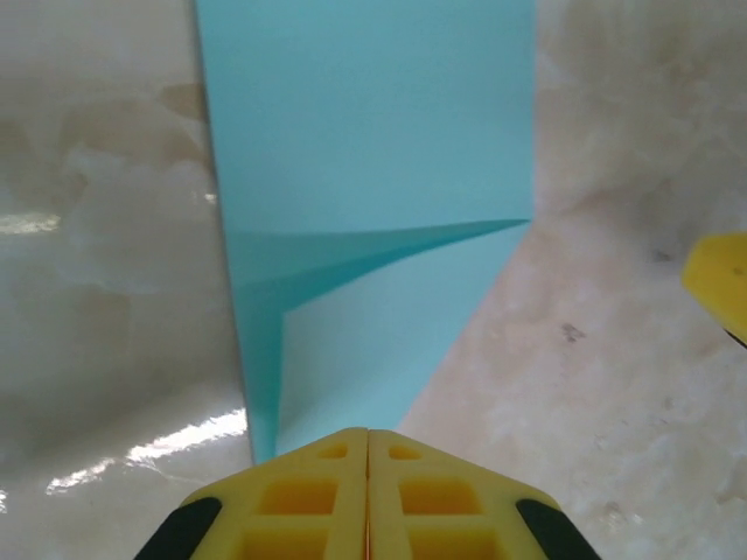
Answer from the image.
fingertip aim correction toward the light-blue paper located at (363, 140): 0.2 cm to the left and 5.3 cm up.
the light-blue paper located at (363, 140) depth estimate: 11.8 cm.
